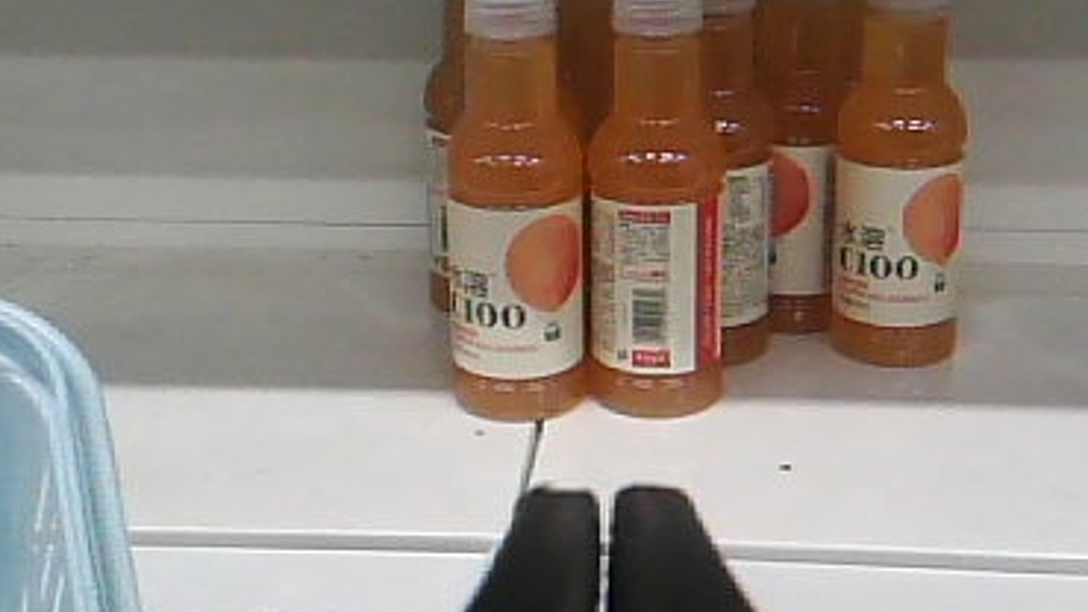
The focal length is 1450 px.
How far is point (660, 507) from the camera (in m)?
0.112
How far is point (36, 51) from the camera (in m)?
0.883
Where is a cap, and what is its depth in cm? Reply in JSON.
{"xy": [651, 10], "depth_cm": 63.1}
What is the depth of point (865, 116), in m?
0.705
